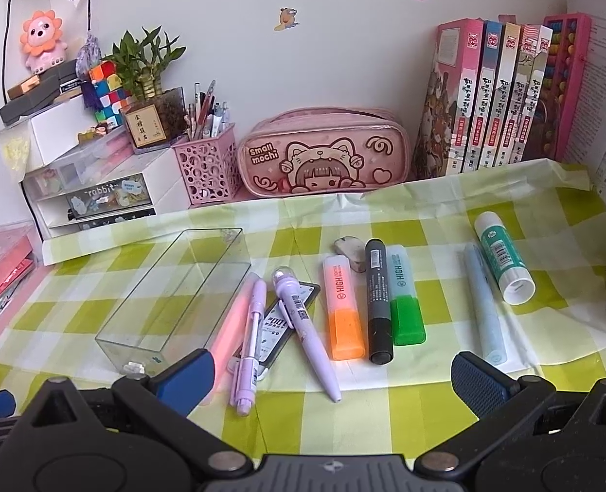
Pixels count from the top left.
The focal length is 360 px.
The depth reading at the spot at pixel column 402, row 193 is 39.4 centimeters.
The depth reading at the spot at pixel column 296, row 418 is 21.4 centimeters.
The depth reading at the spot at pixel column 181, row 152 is 48.3 centimeters.
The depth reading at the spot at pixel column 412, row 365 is 23.3 centimeters.
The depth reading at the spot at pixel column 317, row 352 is 24.4 centimeters.
